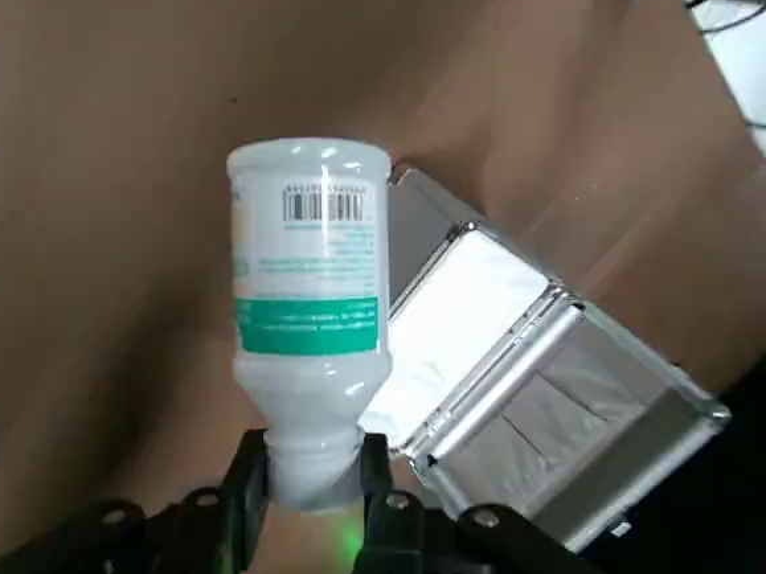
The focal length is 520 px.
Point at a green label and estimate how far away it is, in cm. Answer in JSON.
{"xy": [277, 327], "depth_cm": 12.6}
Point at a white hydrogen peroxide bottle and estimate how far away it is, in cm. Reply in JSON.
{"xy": [308, 197], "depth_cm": 12.4}
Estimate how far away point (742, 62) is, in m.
0.581
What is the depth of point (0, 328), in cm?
40.8
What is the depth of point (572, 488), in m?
0.469
